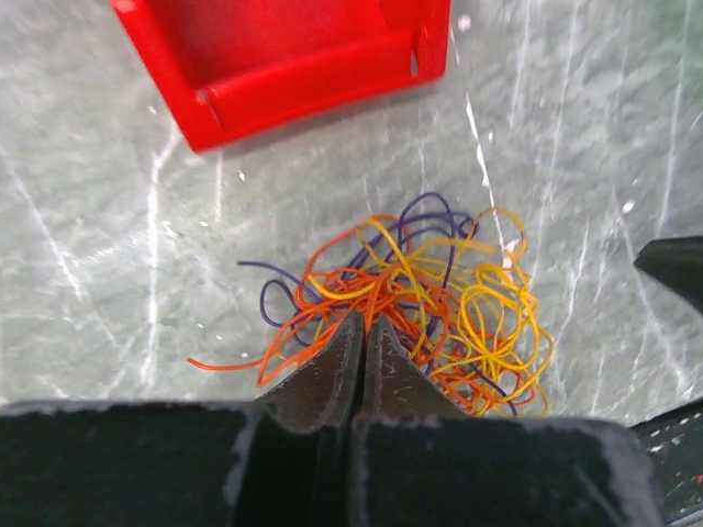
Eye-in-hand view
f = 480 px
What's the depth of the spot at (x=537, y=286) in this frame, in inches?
10.4 in from the camera.
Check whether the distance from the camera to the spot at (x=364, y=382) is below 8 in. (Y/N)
Y.
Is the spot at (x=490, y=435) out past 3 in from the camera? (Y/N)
N.
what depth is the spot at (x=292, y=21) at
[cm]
Maybe 23.5 cm.
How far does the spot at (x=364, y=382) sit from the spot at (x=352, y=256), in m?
0.159 m
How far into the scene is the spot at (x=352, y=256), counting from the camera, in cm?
Maybe 24.9 cm.
